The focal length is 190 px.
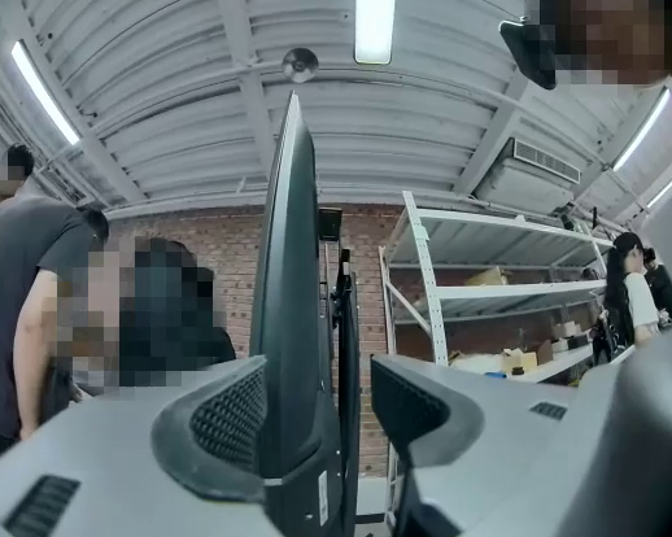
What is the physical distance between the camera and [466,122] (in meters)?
1.305

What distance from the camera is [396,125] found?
1.409 m

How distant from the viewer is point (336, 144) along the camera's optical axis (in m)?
1.593

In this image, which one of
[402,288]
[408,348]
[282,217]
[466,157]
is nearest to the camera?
[282,217]

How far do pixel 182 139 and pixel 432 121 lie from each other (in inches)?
90.88

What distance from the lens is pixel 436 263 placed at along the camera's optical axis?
58.27 inches

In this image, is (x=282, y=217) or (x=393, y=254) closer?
(x=282, y=217)

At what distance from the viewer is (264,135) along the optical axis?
4.376ft

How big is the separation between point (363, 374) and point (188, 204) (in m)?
2.254

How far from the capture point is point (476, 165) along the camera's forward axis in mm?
1561

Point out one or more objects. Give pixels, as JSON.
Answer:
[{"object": "screen", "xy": [289, 322]}]

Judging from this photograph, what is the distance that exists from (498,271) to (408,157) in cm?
133.6

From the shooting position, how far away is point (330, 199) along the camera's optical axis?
176.3cm

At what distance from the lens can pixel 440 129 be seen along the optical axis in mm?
1399

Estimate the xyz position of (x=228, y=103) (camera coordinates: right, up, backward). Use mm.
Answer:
(-844, 1344, -1150)

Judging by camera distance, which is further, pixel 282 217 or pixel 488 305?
pixel 488 305

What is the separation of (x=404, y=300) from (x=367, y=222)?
0.872m

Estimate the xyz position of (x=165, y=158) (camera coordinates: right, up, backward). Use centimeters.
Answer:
(-182.6, 118.9, -149.3)
